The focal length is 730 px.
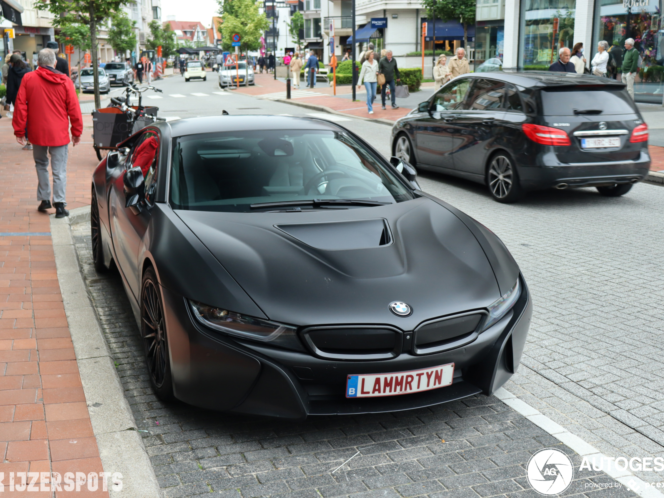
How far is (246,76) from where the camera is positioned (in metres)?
45.8

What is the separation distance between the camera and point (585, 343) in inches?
183

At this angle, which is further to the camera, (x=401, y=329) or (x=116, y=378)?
(x=116, y=378)

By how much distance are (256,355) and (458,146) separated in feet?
24.5

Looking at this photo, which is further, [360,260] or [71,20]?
[71,20]

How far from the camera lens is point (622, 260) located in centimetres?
658

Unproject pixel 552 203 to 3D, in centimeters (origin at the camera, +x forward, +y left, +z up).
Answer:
(933, -281, 58)

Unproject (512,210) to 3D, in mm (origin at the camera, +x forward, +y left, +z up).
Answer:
(8923, -2211, 471)

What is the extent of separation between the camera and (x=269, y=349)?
316 cm

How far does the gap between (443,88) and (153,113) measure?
485cm

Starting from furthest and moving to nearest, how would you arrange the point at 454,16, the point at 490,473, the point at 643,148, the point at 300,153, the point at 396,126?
the point at 454,16 → the point at 396,126 → the point at 643,148 → the point at 300,153 → the point at 490,473

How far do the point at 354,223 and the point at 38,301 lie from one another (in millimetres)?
2726

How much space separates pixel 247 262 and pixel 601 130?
6.61 metres

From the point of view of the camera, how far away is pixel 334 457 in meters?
3.26

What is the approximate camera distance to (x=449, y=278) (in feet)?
11.5

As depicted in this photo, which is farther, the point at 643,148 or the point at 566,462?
the point at 643,148

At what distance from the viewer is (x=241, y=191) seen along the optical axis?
434 centimetres

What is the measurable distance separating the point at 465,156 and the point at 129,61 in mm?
69117

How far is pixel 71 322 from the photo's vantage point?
4.83 metres

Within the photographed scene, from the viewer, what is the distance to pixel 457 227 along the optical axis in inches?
160

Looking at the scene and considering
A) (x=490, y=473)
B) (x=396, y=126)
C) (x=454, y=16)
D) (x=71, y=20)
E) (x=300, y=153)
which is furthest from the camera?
(x=454, y=16)

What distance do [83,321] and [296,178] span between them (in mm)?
1729

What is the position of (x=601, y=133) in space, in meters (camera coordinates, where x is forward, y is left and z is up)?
(8.79, -3.24, 1.40)
